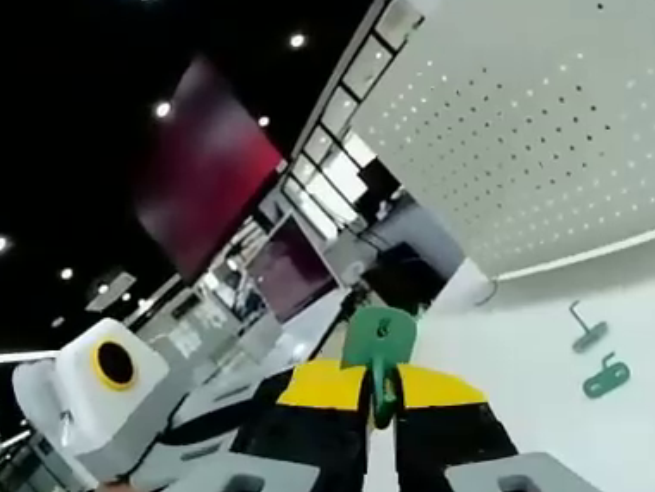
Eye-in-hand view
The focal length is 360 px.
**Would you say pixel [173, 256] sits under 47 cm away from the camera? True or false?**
False.

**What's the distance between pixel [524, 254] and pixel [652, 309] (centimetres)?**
Just about 25.5 cm.

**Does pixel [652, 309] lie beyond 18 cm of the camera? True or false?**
True.

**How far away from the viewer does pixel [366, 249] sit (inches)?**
Depth: 126.8 in.

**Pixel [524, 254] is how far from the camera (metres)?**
Its depth is about 0.492 m.

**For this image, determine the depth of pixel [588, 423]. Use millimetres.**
I'd say 224 mm.

